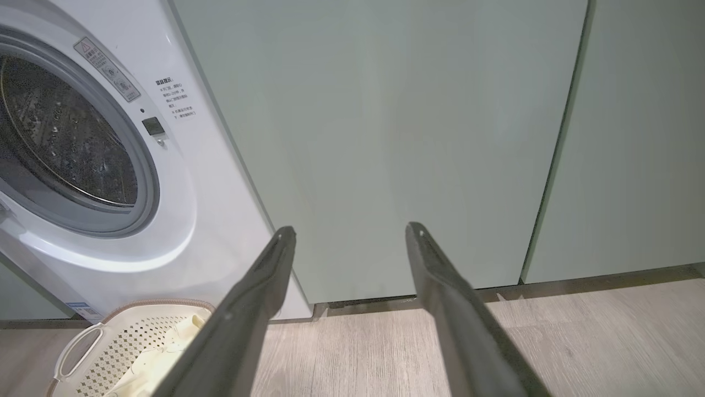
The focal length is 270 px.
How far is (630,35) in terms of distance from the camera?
0.870ft

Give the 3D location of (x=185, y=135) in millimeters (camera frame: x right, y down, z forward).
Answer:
(-214, -83, 345)

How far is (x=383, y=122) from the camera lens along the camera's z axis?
33.0 cm

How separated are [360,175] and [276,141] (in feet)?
0.396

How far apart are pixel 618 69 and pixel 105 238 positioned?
833 millimetres

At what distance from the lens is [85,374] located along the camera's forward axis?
49.0cm

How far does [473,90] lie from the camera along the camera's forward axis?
306mm

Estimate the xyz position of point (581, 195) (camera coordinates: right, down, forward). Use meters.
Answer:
(0.343, -0.006, 0.386)

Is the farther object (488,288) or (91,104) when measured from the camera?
(488,288)

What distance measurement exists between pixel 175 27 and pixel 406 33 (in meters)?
0.243

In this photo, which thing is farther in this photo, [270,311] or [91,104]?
[91,104]

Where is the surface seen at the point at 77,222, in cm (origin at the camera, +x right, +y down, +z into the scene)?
(-51.2, 4.4, 48.2)

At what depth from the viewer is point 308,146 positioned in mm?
351

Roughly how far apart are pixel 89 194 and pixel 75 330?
59.6 centimetres

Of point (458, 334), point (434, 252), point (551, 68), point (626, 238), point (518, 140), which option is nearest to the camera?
point (458, 334)

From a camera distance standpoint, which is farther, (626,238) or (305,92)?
(626,238)

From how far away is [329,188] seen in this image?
1.271ft

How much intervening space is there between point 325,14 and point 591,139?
36.3 cm

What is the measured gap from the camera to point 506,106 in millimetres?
316

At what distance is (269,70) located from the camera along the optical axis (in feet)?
0.976

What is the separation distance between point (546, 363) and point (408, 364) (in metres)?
0.247

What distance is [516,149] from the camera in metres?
0.348

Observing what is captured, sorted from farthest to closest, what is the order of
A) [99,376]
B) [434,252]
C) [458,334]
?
1. [99,376]
2. [434,252]
3. [458,334]
